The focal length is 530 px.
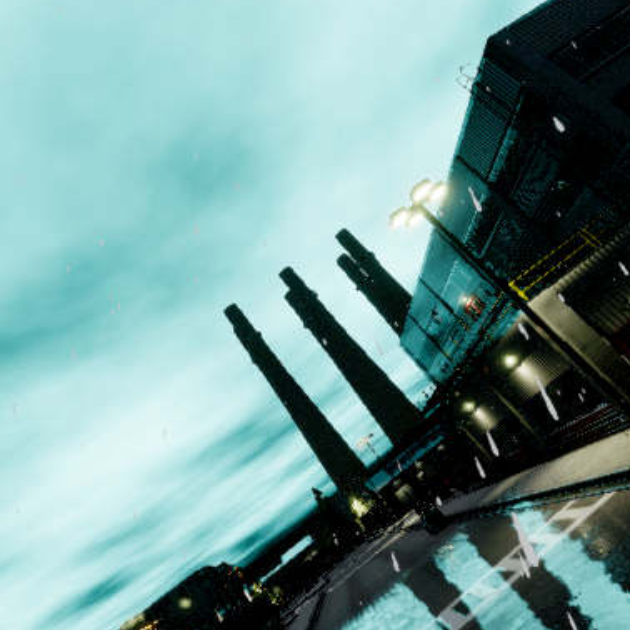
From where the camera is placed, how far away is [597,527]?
12.2 meters

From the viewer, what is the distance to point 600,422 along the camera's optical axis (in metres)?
20.1

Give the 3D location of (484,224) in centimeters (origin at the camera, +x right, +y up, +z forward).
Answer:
(1034, 572, 3346)

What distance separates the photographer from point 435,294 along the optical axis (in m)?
45.2

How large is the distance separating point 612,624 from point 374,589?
2646 cm

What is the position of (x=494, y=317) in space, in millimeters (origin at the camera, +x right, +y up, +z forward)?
(12249, -41, 37862)

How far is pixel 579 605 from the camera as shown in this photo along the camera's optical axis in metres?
9.20

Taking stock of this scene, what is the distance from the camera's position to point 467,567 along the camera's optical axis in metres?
18.4

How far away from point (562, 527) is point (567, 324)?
6.90 metres

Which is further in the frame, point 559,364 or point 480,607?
point 559,364

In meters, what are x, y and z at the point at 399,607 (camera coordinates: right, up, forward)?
(3.04, -10.79, 20.72)

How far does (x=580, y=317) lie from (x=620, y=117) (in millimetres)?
9003

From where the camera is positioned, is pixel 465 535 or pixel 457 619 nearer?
pixel 457 619

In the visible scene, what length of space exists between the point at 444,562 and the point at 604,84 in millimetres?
20797

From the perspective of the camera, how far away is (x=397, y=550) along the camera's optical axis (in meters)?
43.8

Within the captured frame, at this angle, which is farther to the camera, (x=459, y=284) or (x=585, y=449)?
(x=459, y=284)

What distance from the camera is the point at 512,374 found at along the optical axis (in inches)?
928

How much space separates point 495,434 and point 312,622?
2057cm

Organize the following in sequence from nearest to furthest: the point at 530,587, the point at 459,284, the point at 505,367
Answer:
1. the point at 530,587
2. the point at 505,367
3. the point at 459,284

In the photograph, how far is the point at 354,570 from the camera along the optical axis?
2404 inches

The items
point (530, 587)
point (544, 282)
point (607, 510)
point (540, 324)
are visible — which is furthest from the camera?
point (544, 282)

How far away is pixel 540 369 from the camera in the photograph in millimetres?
21298

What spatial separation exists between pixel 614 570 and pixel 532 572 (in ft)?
11.7
